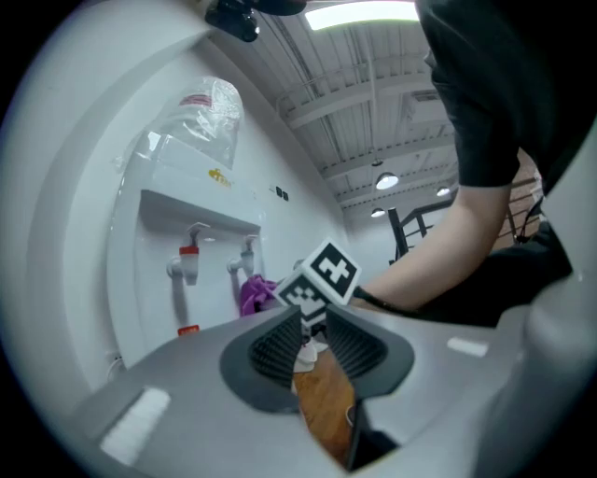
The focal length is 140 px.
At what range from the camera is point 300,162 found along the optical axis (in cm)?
217.7

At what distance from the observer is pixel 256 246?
309mm

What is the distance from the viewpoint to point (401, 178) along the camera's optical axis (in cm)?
391.8

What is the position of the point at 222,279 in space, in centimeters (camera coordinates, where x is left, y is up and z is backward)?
(14.8, -7.9, -22.3)

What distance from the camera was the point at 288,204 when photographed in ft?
4.796

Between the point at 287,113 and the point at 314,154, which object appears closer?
the point at 287,113

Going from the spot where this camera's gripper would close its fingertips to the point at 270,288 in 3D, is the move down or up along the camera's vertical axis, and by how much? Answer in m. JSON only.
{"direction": "down", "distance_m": 0.047}

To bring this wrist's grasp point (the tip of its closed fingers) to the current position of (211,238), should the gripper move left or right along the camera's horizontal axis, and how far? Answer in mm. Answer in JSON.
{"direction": "left", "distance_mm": 173}

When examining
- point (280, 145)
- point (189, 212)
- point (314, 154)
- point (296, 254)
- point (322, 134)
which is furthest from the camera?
point (314, 154)

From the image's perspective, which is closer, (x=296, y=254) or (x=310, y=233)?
(x=296, y=254)

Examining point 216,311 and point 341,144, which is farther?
point 341,144

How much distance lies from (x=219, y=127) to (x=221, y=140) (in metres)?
0.038

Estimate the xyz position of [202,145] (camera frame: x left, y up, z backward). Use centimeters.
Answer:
(22.4, 19.8, -23.6)

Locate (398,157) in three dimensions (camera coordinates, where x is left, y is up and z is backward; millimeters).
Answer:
(-2201, 1849, -2708)

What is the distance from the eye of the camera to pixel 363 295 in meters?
0.148

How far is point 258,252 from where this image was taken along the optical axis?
30.7 cm

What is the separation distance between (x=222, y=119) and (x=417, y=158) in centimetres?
464.9

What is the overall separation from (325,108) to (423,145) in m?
2.677

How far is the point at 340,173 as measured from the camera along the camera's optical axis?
10.513 feet

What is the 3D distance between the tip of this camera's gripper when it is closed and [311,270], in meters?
0.031

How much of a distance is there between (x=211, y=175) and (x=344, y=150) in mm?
3319

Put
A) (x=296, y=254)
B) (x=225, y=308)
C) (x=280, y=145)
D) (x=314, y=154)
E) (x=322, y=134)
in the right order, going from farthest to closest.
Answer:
1. (x=314, y=154)
2. (x=322, y=134)
3. (x=280, y=145)
4. (x=296, y=254)
5. (x=225, y=308)

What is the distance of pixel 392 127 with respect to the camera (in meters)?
2.129

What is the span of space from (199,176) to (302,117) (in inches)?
86.04

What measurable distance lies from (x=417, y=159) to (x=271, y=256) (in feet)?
14.874

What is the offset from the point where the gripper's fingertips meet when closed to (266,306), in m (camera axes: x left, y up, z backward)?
(0.071, -0.062, -0.100)

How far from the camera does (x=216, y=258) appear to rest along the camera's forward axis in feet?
0.735
